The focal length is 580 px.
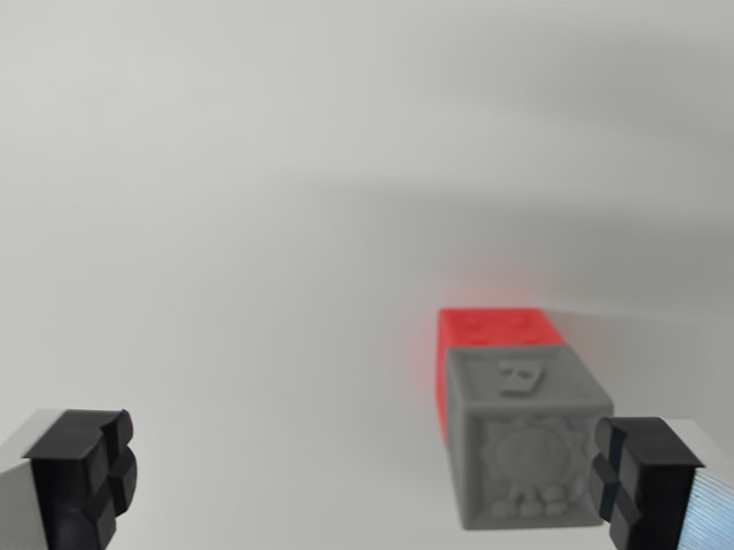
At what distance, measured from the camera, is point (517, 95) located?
10.92 inches

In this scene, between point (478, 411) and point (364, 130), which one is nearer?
point (478, 411)

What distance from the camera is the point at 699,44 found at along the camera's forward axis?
10.65 inches

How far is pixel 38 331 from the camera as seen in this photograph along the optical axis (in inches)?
12.30

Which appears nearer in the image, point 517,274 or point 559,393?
point 559,393

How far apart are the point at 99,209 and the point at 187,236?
0.04 metres

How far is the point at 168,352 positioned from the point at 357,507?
141 mm

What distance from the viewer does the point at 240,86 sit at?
277mm

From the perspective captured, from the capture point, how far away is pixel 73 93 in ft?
0.91

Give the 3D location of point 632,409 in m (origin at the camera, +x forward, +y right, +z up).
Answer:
(0.322, 0.141, -0.073)

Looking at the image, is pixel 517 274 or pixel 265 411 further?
pixel 265 411

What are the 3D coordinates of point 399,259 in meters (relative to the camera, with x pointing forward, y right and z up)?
(0.300, 0.012, 0.009)

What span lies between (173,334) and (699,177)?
0.28m

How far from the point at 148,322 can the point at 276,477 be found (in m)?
0.11

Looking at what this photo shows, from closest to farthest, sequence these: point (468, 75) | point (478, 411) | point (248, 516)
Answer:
point (478, 411), point (468, 75), point (248, 516)

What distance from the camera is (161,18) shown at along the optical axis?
0.27 m

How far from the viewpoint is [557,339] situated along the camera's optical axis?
0.881 feet

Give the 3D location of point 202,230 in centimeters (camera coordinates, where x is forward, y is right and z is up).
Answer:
(29.7, -8.8, 2.4)

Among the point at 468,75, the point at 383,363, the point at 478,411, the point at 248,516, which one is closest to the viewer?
the point at 478,411

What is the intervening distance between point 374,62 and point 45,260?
19.5cm

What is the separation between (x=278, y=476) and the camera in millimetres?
336

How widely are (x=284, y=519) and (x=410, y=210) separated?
0.20 m

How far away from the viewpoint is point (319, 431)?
32.8cm
